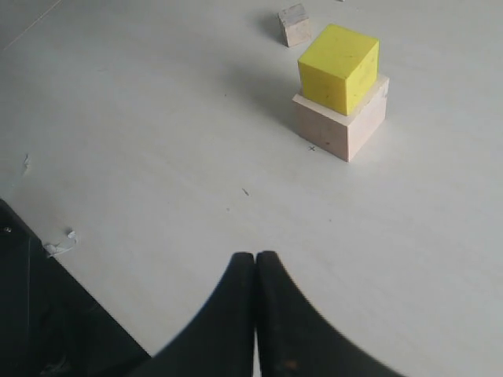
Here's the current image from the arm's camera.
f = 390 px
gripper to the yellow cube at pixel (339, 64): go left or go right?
right
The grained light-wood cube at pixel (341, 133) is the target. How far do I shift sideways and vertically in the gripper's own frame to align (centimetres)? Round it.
11 centimetres to the right, 4 centimetres down
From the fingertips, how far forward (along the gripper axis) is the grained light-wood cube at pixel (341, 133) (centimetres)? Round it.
34 centimetres
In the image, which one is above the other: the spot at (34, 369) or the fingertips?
the fingertips
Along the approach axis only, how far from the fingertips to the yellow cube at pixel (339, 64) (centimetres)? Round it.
30 centimetres
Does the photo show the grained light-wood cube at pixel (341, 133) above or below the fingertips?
above
